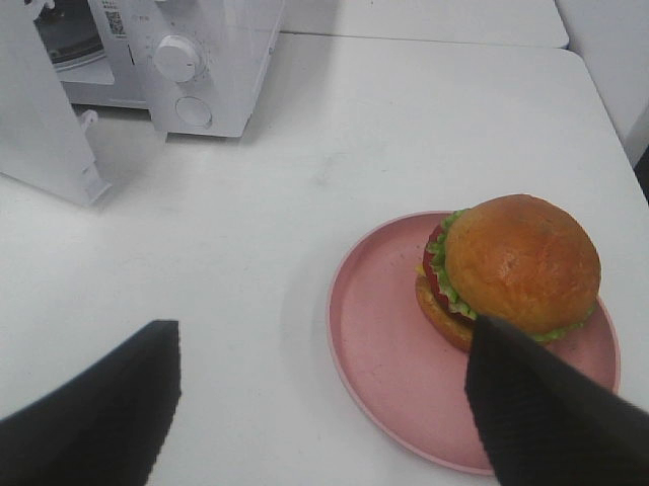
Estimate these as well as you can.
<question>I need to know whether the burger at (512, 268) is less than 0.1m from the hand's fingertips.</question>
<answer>No.</answer>
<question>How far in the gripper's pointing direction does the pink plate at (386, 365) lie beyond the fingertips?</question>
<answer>About 209mm.</answer>
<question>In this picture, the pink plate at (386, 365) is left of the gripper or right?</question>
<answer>Right.</answer>
